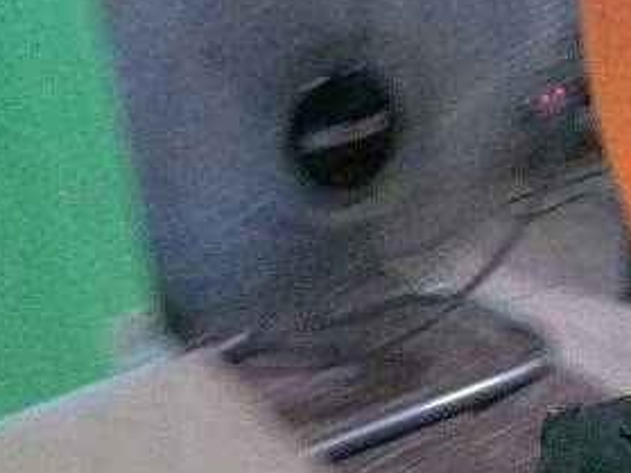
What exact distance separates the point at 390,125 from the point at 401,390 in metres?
0.262

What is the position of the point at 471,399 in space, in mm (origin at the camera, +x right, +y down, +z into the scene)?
(137, 148, 853)

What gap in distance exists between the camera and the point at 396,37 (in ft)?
2.491

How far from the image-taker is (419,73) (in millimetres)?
773

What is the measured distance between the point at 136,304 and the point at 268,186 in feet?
1.014

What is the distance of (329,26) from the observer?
2.393 ft

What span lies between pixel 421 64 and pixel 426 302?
0.930 ft

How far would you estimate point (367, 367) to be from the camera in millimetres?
914

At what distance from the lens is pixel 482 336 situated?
0.938 m

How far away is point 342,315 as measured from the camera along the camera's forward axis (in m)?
0.945

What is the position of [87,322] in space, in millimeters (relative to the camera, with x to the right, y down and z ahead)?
(-105, 40, 416)

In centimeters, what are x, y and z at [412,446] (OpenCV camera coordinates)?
(8.3, 18.5, 81.7)

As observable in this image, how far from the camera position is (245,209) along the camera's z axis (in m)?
0.730

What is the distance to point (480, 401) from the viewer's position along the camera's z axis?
85.5 centimetres

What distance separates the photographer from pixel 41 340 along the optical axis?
1.332 ft

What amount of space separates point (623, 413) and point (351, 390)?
0.803 m

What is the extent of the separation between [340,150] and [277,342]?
0.871ft
